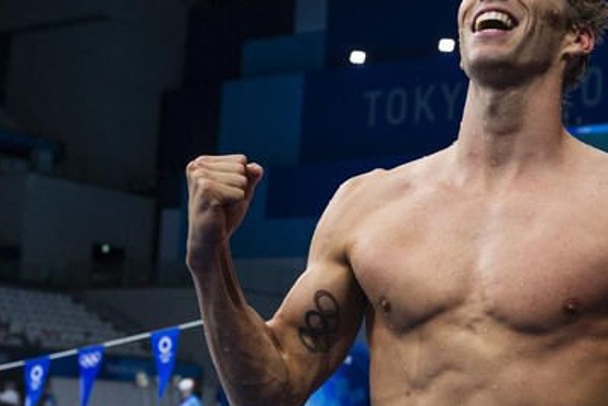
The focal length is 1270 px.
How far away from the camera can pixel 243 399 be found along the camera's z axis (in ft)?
7.07

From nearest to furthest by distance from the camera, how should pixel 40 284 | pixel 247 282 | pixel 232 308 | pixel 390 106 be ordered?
1. pixel 232 308
2. pixel 247 282
3. pixel 390 106
4. pixel 40 284

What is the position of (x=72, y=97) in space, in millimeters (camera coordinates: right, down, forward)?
(-5677, -2592, 31764)

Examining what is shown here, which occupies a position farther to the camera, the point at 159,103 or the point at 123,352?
the point at 159,103

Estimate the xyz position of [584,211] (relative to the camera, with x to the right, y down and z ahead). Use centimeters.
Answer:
(47, 1, 209)

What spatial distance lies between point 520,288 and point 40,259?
28896 mm

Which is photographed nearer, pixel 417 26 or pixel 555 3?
pixel 555 3

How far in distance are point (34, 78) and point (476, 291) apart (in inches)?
1245

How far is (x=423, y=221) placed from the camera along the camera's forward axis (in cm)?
224

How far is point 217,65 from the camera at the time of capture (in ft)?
97.0

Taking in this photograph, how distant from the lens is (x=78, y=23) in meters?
31.2

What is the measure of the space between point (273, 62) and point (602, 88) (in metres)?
8.15

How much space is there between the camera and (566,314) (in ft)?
6.58

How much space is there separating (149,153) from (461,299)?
29.2 metres

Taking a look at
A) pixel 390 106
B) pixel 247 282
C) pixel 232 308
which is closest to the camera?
pixel 232 308

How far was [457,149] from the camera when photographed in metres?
2.33

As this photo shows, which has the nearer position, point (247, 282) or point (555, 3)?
point (555, 3)

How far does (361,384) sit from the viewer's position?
7004mm

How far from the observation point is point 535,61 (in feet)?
7.30

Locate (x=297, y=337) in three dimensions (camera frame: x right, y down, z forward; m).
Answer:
(-0.01, 0.24, 2.26)

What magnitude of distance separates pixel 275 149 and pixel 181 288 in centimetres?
370

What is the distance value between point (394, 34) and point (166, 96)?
7.10m

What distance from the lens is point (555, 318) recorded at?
2008 mm
